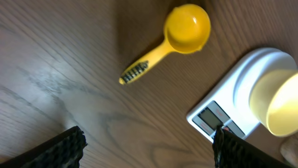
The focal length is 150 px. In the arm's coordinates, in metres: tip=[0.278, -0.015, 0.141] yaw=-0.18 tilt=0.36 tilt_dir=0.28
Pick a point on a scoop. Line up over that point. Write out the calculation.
Scoop: at (186, 28)
Where the gripper would land: (118, 77)
Error right in the picture ≈ 0.104 m
Error up in the picture ≈ 0.074 m
Picture right, in the arm's axes = (cos(yaw), sin(yaw)) = (cos(-0.18), sin(-0.18)) = (0.984, -0.179)
Picture up, in the arm's axes = (-sin(yaw), cos(yaw)) = (0.179, 0.984)
Move = error right * picture right + error up * picture up = 0.104 * (0.984, -0.179) + 0.074 * (0.179, 0.984) = (0.116, 0.054) m
New position = tip + move = (0.278, -0.015) + (0.116, 0.054) = (0.394, 0.039) m
Length of the move = sqrt(0.116^2 + 0.054^2) = 0.128 m
Lined up already (within 0.02 m)? 0.128 >= 0.02, so no
